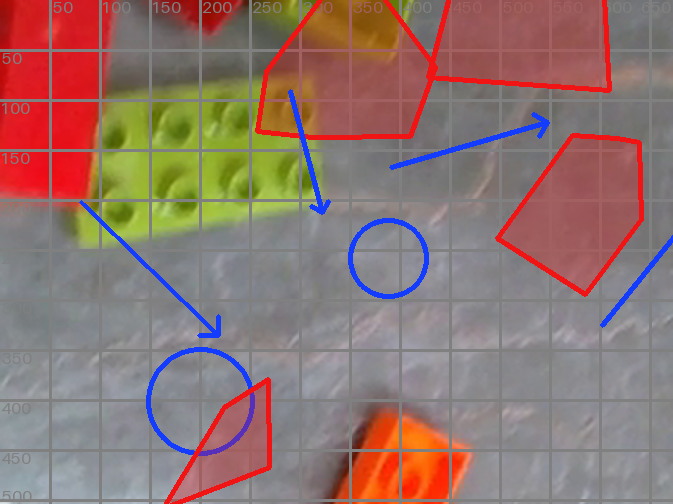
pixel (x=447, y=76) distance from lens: 27.9 cm
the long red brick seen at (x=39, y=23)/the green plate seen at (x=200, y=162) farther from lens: The green plate
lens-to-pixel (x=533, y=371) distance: 31.7 cm
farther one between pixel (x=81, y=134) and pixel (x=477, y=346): Pixel (x=477, y=346)
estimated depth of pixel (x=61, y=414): 22.8 cm
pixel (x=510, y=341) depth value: 31.0 cm
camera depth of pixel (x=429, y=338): 29.0 cm
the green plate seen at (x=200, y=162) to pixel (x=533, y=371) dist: 14.2 cm
